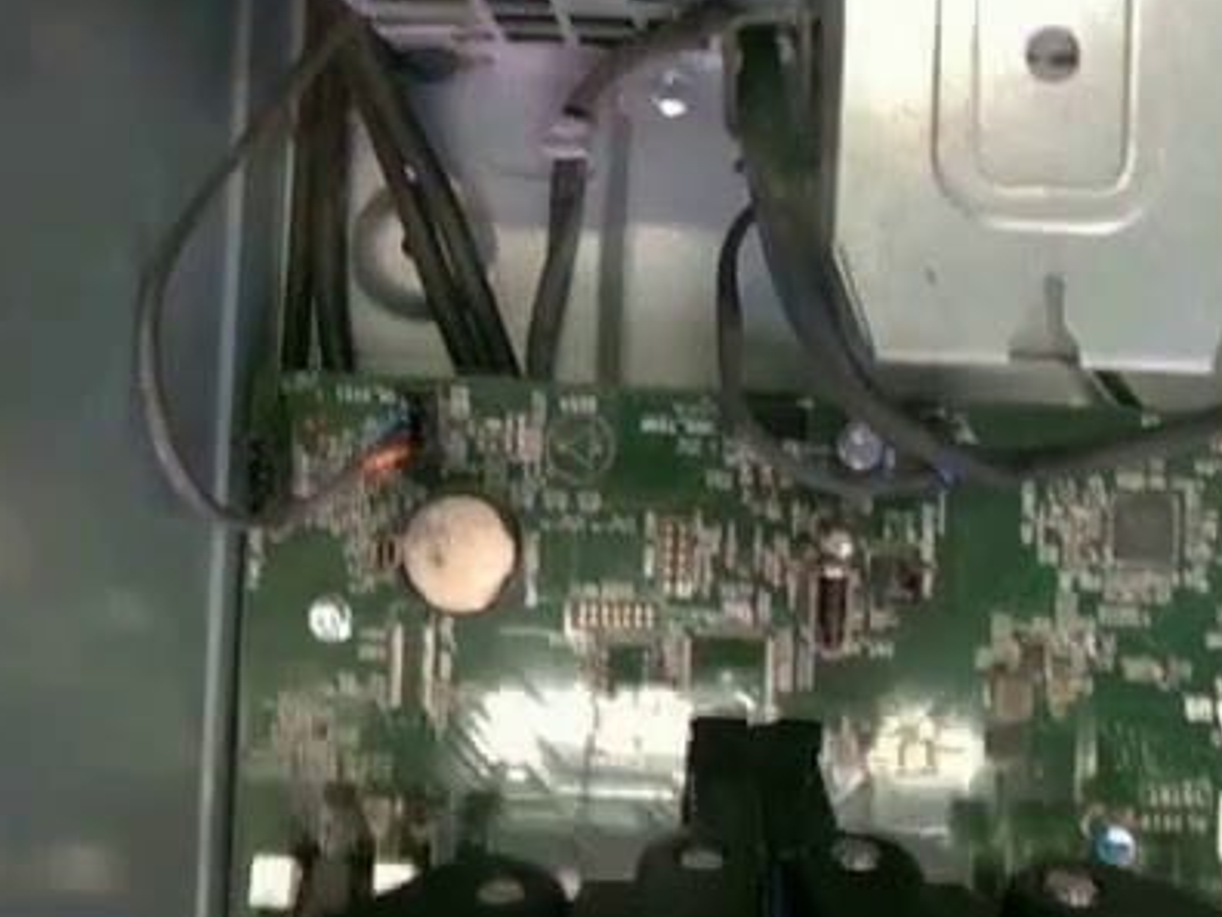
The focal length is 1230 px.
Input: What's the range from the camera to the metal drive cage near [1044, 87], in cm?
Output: 14.0
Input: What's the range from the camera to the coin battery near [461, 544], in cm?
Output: 21.5
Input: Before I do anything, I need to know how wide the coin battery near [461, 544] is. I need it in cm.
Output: 2.1
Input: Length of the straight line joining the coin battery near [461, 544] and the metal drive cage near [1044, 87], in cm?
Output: 12.9
